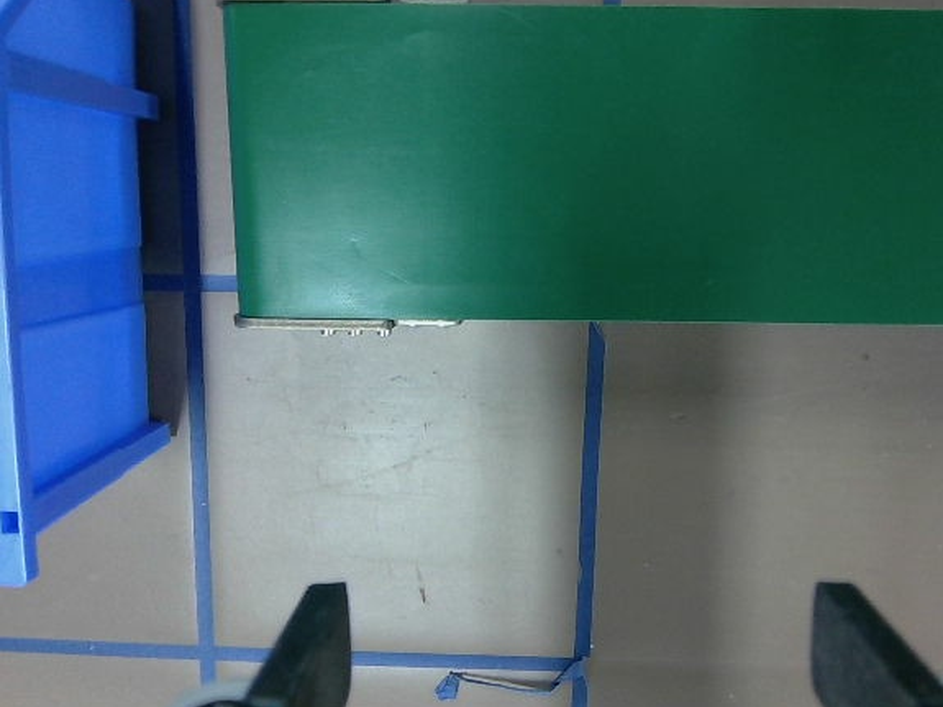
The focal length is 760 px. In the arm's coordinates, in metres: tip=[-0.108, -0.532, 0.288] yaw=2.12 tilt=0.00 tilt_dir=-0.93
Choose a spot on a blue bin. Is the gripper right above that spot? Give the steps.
Blue bin: at (77, 428)
Where the gripper would land: (554, 364)
Gap right in the picture ≈ -0.242 m
Gap up in the picture ≈ -0.015 m
Picture right, in the arm's axes = (cos(yaw), sin(yaw)) = (cos(2.12), sin(2.12)) = (-0.522, 0.853)
Picture up, in the arm's axes = (-sin(yaw), cos(yaw)) = (-0.853, -0.522)
Move = gap right · picture right + gap up · picture up = -0.242 · (-0.522, 0.853) + (-0.015) · (-0.853, -0.522) = (0.139, -0.199) m
Goal = tip + move = (-0.108, -0.532) + (0.139, -0.199) = (0.031, -0.731) m
Distance to move = √(0.139² + (-0.199)²) = 0.243 m
Lined up (within 0.02 m)? 0.243 ≥ 0.02, so no
